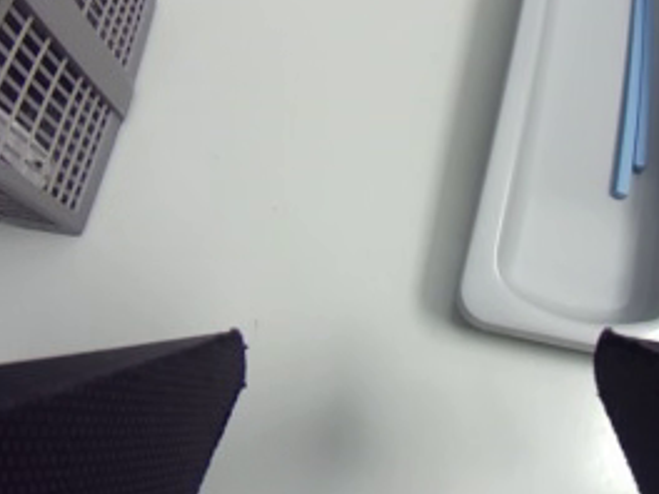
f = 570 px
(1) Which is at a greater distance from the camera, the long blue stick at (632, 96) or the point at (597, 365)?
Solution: The long blue stick at (632, 96).
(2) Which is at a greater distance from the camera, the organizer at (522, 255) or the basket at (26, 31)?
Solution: The organizer.
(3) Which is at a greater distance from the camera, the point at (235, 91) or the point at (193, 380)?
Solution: The point at (235, 91).
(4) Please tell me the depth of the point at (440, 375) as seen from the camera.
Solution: Around 222mm.
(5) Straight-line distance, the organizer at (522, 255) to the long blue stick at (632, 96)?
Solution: Around 97mm.
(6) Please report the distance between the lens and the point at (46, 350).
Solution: Around 252mm.
